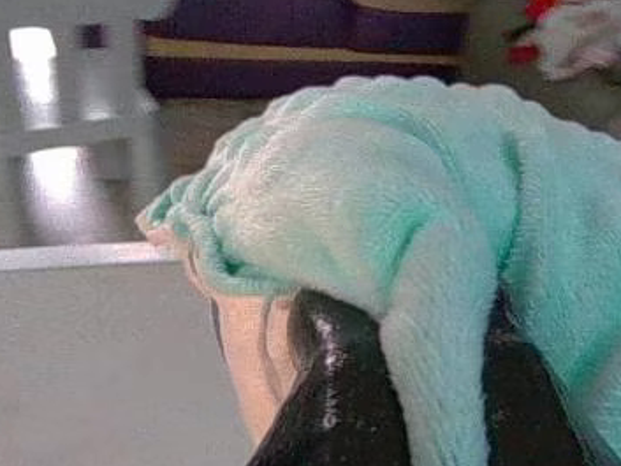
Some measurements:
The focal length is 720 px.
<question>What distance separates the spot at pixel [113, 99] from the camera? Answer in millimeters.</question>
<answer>Roughly 1253 millimeters.</answer>
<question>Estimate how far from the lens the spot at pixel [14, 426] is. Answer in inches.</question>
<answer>Approximately 17 inches.</answer>
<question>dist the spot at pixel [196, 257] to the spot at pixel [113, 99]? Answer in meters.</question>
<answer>I'd say 1.20 meters.</answer>
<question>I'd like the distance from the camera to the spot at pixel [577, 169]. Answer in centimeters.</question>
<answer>Roughly 11 centimeters from the viewpoint.</answer>
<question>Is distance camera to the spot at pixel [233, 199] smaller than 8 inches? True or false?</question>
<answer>True</answer>
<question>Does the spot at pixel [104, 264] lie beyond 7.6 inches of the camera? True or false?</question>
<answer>True</answer>
